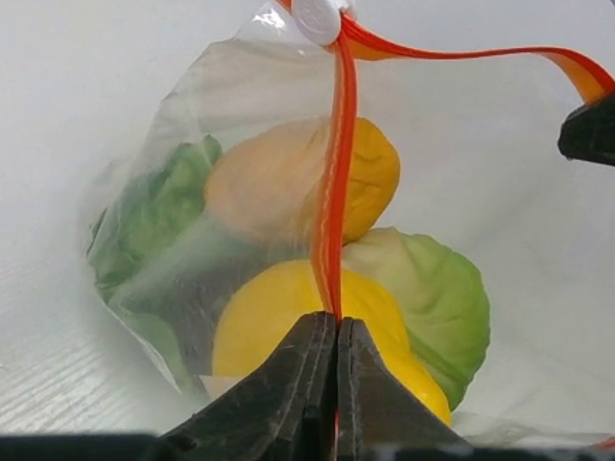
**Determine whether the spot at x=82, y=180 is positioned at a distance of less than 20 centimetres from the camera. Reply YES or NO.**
NO.

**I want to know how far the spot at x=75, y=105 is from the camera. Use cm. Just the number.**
42.0

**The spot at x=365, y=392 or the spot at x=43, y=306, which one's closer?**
spot at x=365, y=392

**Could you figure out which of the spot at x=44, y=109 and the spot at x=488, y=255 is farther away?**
spot at x=488, y=255

